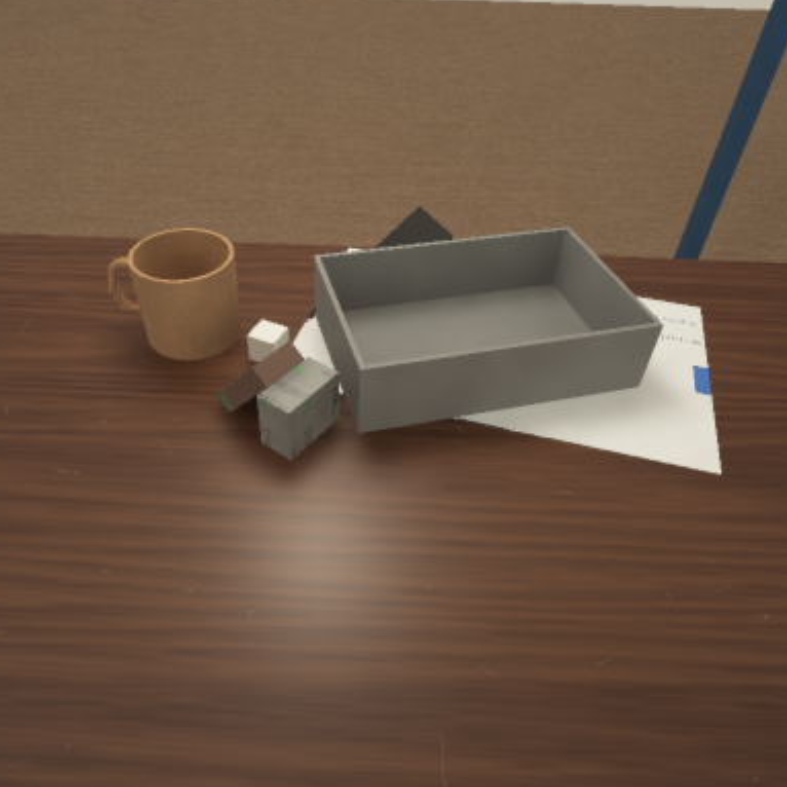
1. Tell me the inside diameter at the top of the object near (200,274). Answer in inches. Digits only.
3.4
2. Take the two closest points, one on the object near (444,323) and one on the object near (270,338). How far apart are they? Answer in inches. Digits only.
1.4
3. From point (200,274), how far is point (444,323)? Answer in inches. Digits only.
9.8
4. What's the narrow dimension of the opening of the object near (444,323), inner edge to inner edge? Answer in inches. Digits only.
6.5
